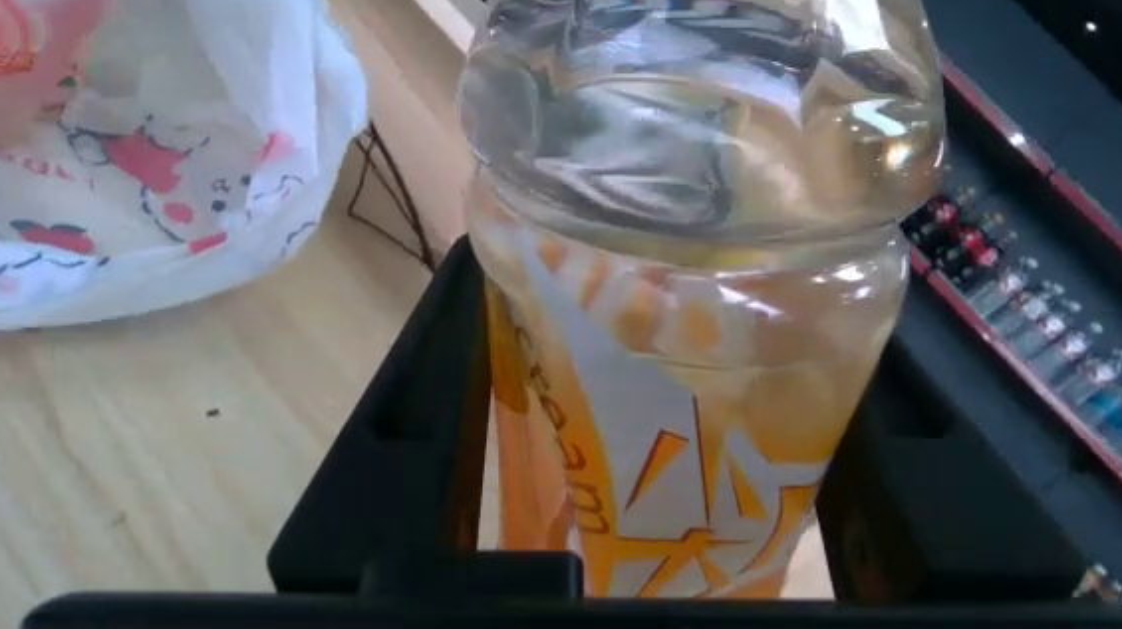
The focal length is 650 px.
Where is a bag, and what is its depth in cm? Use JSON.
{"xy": [153, 201], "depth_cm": 36.0}
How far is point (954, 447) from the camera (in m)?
0.078
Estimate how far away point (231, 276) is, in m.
0.312
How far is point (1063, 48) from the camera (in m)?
1.787
